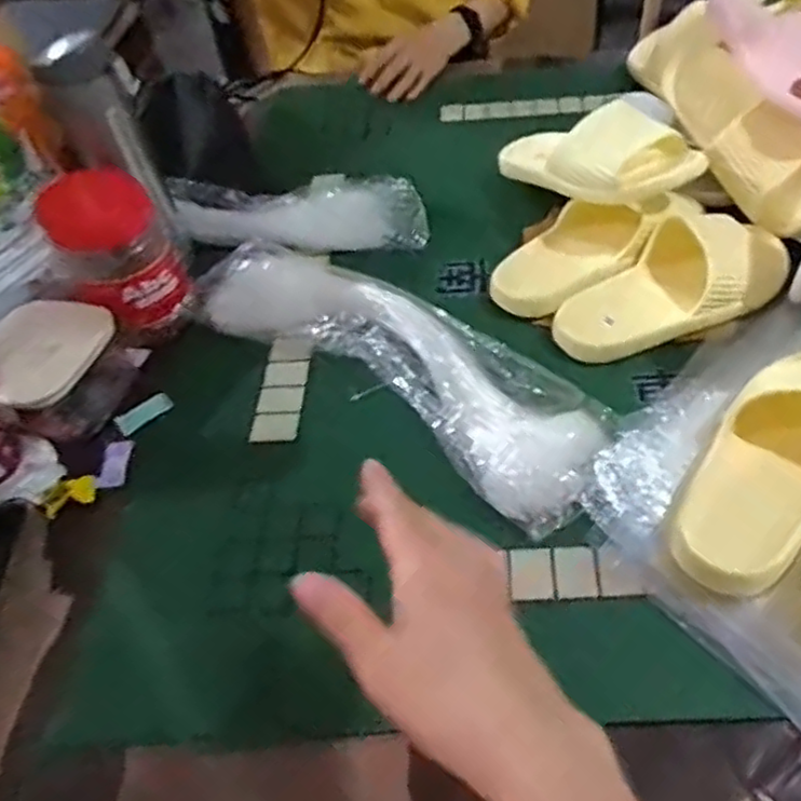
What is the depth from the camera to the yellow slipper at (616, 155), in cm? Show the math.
Edge pixels: (500, 171), (664, 105)
Actual size across the view ≈ 17.7 cm
Size in pixels = √((664 − 500)² + (171 − 105)²) = 177 px
Focal length ≈ 730 px
Distance = focal length × actual size ÷ size in pixels = 730 × 17.7 ÷ 177 = 73.0 cm
